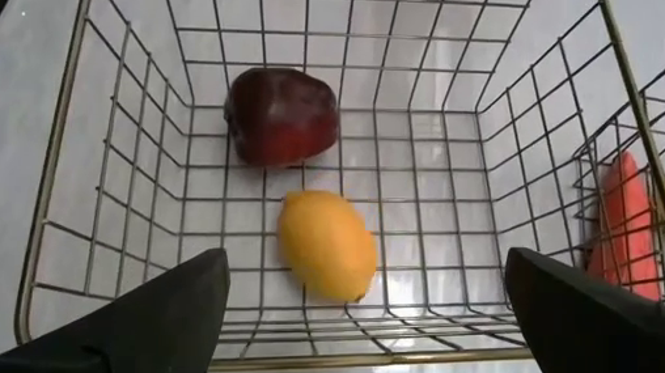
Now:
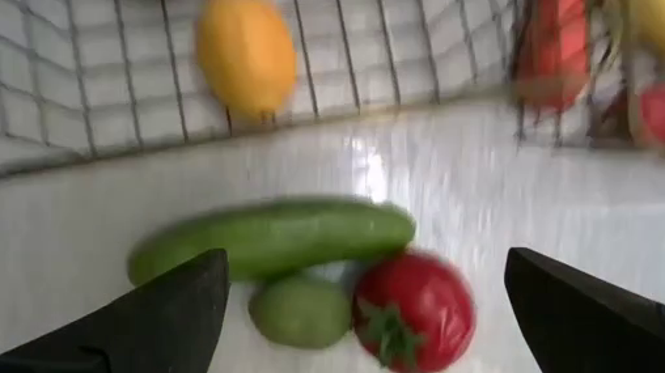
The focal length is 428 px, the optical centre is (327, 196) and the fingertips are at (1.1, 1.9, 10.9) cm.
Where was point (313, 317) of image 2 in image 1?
out of view
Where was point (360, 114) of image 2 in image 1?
[427, 315]
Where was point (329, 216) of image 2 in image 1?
out of view
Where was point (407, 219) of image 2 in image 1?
out of view
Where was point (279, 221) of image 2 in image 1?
out of view
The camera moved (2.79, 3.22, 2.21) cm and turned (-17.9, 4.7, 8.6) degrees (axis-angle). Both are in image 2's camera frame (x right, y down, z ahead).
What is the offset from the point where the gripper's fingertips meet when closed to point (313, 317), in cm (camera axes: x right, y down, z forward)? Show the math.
Same point in image 1: out of view, so can't triangulate
Depth by eye ≈ 23.7 cm
Right of the camera = (x − centre x) × depth ÷ focal length = (313 − 327) × 23.7 ÷ 428 = -0.8 cm
Down from the camera = (y − centre y) × depth ÷ focal length = (317 − 196) × 23.7 ÷ 428 = 6.7 cm
From the fingertips = (right, down, depth) − fingertips = (-0.8, 6.7, 23.7) − (1.1, 1.9, 10.9) = (-1.9, 4.8, 12.8) cm
Is that point where the fingertips would close? no
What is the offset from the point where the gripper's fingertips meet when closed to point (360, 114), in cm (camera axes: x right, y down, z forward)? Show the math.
Same point in image 1: (427, 315)
Lens distortion: small
Corrected for the turn = (427, 315) rotated by (17.9, -4.7, -8.6) degrees = (394, 165)
Parallax in y = 165 − 114 = 51 px
Pixels from centre = 165 − 196 = -31 px
Depth = (focal length × move down − pixels from centre × move ahead) ÷ parallax = (428 × 3.22 − (-31) × 2.21) ÷ 51 = (1378.16 − (-68.51)) ÷ 51 = 1446.67 ÷ 51 = 28.4 cm
Right of the camera = (x − centre x) × depth ÷ focal length = (360 − 327) × 28.4 ÷ 428 = 2.2 cm
Down from the camera = (y − centre y) × depth ÷ focal length = (114 − 196) × 28.4 ÷ 428 = -5.4 cm
From the fingertips = (right, down, depth) − fingertips = (2.2, -5.4, 28.4) − (1.1, 1.9, 10.9) = (1.1, -7.3, 17.5) cm
Is that point where the fingertips would close? no
